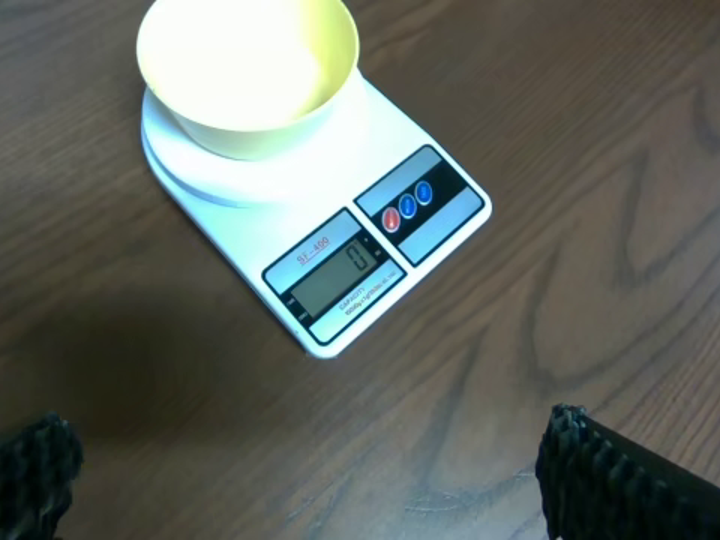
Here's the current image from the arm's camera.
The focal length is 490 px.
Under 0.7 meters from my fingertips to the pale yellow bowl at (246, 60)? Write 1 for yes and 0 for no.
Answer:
1
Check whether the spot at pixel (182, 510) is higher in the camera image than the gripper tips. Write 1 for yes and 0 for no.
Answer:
0
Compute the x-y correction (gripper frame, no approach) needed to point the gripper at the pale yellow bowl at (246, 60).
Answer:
left: 0.041 meters, then up: 0.057 meters
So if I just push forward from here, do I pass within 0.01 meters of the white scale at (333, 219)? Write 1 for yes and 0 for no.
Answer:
0
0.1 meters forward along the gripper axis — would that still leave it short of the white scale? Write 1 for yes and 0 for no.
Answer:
1
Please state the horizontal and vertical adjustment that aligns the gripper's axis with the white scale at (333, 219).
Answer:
right: 0.012 meters, then down: 0.028 meters
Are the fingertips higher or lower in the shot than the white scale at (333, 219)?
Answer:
lower
